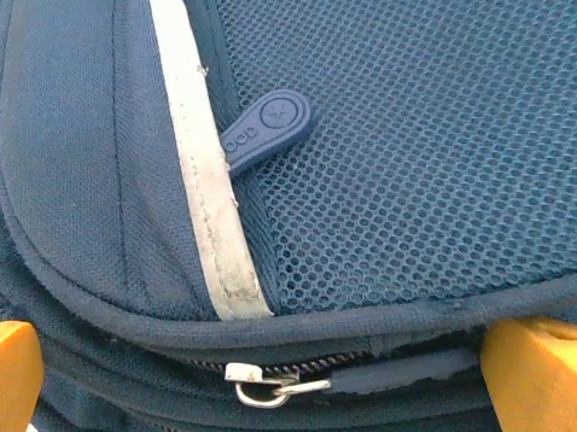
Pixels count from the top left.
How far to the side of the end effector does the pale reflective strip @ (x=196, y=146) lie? 13 mm left.
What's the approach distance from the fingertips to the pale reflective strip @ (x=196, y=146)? Around 21 mm.
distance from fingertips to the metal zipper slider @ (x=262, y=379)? Around 8 mm.
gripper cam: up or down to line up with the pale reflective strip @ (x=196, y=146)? Up.
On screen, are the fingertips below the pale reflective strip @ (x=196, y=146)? Yes.
